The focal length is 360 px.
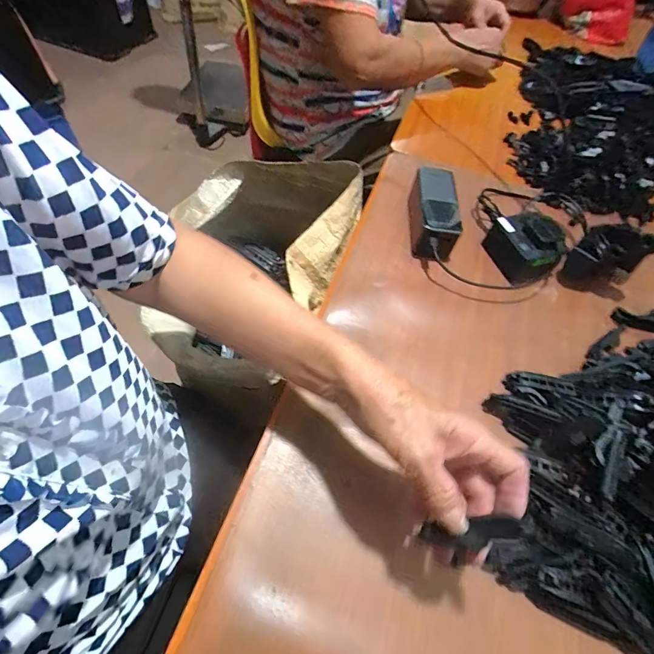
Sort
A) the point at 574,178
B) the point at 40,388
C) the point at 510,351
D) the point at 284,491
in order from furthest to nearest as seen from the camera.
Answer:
the point at 574,178
the point at 510,351
the point at 284,491
the point at 40,388

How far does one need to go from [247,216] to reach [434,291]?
0.364 metres

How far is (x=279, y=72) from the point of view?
79.1 centimetres

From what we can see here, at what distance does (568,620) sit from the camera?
29.6 cm

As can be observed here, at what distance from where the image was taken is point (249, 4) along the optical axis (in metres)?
0.724

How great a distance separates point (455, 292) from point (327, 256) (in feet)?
0.590

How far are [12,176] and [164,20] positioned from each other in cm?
270.5

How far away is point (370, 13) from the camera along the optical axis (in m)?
0.613

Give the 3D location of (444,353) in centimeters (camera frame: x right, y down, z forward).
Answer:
(14.4, 3.3, 44.4)

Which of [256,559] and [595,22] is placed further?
[595,22]

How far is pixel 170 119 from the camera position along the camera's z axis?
1.611 meters

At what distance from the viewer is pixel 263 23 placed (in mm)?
726

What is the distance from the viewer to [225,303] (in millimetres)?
298

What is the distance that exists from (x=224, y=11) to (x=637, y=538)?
276.5cm

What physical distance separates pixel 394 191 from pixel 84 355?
488 millimetres

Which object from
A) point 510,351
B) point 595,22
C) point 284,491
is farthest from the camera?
point 595,22

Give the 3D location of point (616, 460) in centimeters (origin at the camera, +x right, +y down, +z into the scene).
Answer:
(25.9, 12.0, 32.7)

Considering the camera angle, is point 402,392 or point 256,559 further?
point 256,559

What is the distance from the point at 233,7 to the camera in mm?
2005

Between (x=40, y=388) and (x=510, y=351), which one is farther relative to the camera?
(x=510, y=351)

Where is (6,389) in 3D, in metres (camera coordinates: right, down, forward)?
(-0.174, 0.034, 0.197)

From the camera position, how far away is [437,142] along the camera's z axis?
0.666 metres

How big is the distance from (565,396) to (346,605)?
0.296 metres
